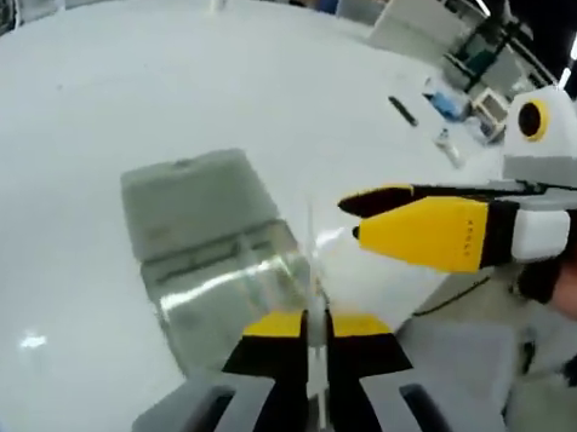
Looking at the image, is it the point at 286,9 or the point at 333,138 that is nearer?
the point at 333,138

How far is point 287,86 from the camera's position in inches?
19.76

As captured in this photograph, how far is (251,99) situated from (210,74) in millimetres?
111

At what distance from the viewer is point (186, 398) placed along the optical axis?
5.1cm

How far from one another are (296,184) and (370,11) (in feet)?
4.880

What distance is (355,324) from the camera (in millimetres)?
89

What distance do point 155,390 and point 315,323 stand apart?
0.698 feet

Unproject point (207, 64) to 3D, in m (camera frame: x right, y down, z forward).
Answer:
(-0.177, -0.312, 0.455)

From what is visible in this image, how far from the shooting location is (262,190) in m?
0.311

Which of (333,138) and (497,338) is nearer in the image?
(497,338)

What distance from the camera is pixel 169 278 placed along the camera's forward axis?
0.833 feet

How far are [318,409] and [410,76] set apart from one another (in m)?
1.130

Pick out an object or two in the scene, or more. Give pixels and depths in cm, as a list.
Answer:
- white table (96, 134): 29.6 cm

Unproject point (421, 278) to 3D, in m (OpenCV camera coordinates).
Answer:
(0.212, 0.105, 0.370)

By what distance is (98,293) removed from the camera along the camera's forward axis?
21.4 cm

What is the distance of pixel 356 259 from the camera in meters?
0.348

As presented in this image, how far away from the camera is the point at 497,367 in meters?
0.164

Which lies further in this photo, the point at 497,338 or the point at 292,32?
the point at 292,32
